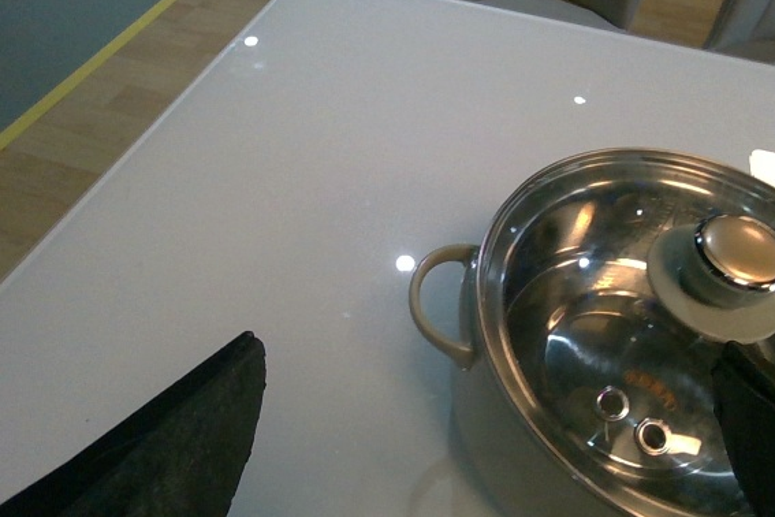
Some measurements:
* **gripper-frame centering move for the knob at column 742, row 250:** 134 millimetres to the right / 61 millimetres down
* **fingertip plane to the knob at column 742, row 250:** 137 millimetres
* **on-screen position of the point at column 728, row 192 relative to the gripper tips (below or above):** above
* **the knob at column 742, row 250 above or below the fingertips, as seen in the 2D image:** above
